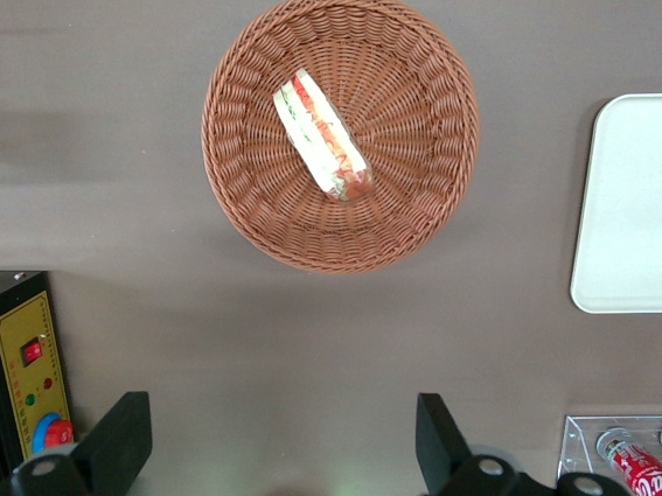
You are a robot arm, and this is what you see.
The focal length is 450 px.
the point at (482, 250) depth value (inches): 22
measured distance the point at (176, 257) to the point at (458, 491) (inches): 21
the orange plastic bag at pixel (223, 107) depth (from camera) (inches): Not in view
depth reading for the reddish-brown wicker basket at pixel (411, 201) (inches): 21
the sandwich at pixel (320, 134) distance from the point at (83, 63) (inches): 12
